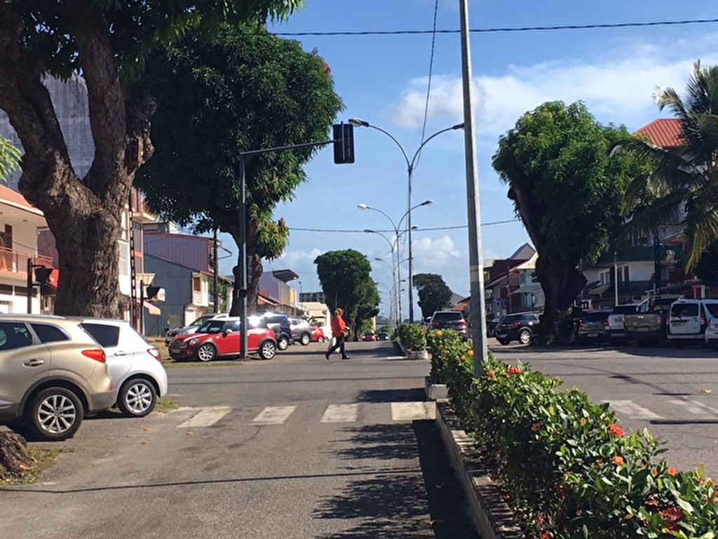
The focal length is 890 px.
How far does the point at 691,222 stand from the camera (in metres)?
32.2

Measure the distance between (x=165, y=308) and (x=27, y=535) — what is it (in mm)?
60909

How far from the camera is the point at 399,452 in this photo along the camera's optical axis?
1073 cm

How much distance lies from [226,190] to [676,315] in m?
17.1

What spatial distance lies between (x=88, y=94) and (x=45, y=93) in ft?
3.57

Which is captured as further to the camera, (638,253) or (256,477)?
(638,253)

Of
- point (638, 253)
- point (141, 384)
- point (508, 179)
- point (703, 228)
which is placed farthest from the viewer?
point (638, 253)

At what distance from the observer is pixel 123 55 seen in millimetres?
12969

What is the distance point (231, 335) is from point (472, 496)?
77.9ft

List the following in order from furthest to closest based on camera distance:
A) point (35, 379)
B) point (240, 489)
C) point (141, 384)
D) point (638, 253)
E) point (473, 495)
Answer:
point (638, 253)
point (141, 384)
point (35, 379)
point (240, 489)
point (473, 495)

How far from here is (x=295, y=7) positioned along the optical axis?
1202 cm

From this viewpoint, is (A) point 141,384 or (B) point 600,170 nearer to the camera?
(A) point 141,384

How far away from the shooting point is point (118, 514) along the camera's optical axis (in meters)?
7.88

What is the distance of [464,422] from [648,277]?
5719 centimetres

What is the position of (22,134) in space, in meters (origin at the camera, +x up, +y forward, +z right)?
(1.76, 11.57, -4.39)

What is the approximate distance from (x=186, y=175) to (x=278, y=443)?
930 inches

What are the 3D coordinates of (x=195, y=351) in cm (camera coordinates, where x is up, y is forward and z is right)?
(-276, 2961, -548)

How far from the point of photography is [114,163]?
13227 millimetres

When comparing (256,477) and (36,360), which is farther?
(36,360)

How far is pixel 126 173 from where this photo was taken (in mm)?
13570

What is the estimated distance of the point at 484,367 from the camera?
31.1ft

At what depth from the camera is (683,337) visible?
31.1 metres

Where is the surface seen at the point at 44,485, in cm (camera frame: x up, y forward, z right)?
(-226, 929, -330)
